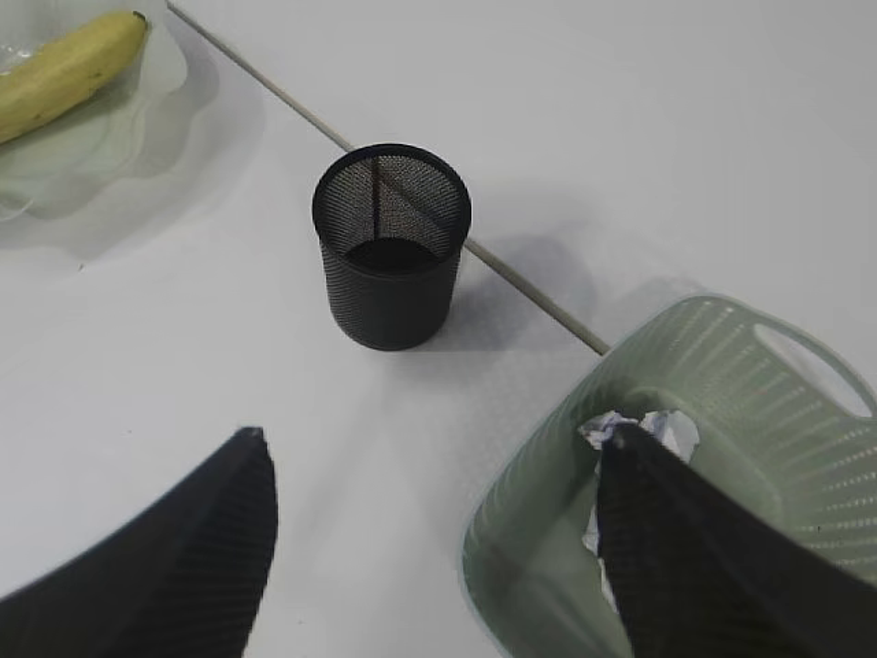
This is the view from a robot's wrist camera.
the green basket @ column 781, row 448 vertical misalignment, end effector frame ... down: 16.4 centimeters
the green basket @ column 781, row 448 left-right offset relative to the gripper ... right: 20.2 centimeters
